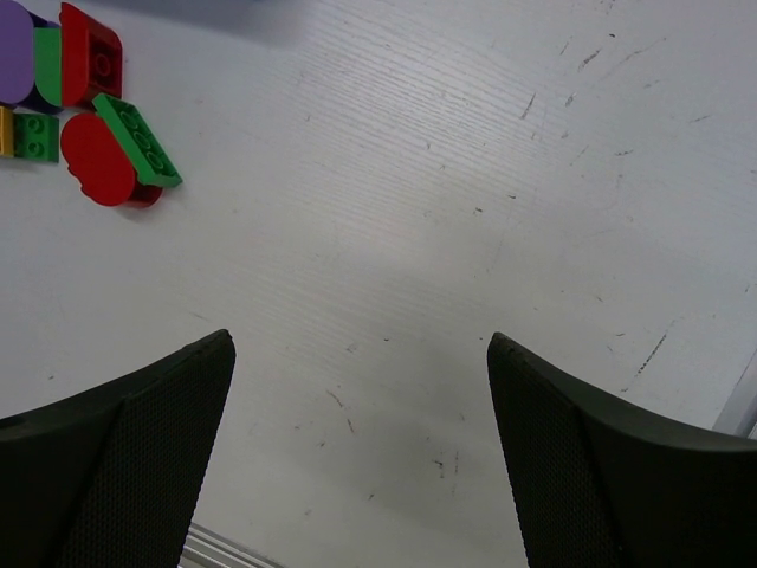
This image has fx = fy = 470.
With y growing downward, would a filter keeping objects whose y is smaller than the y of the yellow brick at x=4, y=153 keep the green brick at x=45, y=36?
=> yes
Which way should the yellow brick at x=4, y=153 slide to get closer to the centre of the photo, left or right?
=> right
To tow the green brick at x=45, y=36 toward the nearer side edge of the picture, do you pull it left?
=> yes
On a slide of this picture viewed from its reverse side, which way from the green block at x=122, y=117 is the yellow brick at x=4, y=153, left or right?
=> right
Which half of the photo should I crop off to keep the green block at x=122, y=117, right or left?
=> right
